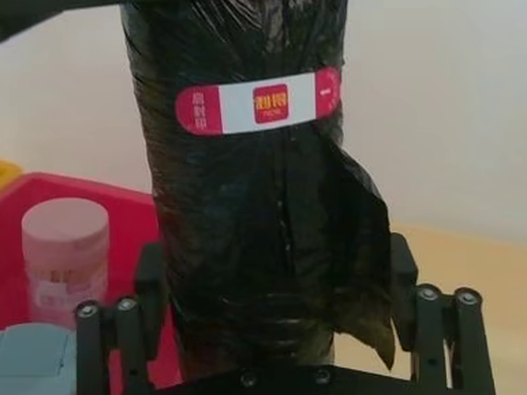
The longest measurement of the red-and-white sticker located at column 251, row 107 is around 3 centimetres.
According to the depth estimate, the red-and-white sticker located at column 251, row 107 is 10 centimetres from the camera.
